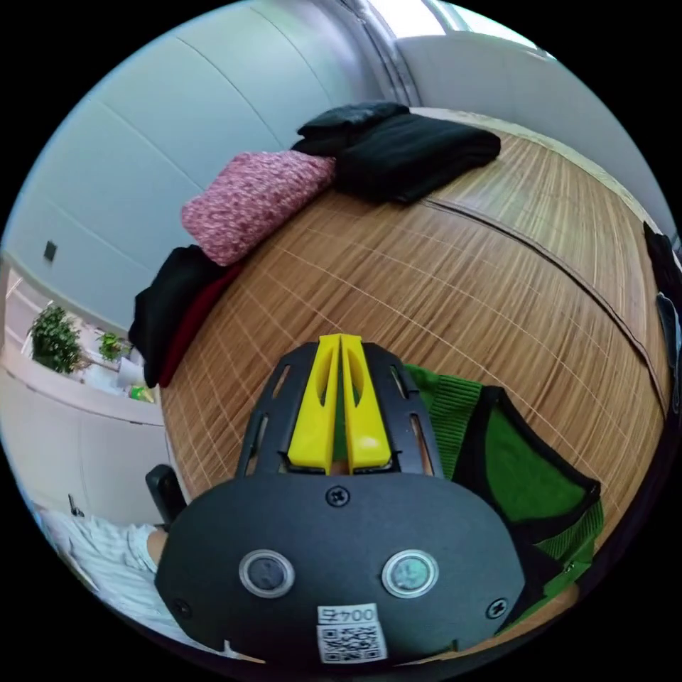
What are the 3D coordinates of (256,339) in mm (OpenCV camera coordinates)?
(-162, -14, 350)

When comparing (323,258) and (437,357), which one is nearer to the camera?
(437,357)

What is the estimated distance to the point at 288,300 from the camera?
0.348m

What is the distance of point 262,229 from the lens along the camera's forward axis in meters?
0.411

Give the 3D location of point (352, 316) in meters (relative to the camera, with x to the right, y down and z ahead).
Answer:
(0.012, -0.045, 0.282)

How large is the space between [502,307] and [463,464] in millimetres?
191

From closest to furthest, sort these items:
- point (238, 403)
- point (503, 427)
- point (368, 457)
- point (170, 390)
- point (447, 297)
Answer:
point (368, 457), point (503, 427), point (447, 297), point (238, 403), point (170, 390)

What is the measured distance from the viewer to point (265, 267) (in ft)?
1.365

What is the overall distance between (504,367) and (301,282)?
1.118ft

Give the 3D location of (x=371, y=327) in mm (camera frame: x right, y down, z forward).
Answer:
(37, -27, 264)

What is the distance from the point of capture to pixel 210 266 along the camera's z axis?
1.398 feet

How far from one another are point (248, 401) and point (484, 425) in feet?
1.134

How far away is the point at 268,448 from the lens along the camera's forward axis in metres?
0.063

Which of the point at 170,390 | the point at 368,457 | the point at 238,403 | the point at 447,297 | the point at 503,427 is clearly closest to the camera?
the point at 368,457

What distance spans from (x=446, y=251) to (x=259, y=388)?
0.365 m

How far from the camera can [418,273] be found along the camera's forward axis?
25.9 centimetres

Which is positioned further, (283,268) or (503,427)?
(283,268)

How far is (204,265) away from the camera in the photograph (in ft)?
1.395

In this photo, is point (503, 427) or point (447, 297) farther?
point (447, 297)

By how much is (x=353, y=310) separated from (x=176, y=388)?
0.539 meters

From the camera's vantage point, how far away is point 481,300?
8.43 inches

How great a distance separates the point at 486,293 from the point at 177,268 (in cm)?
73.3

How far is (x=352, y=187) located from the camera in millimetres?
377
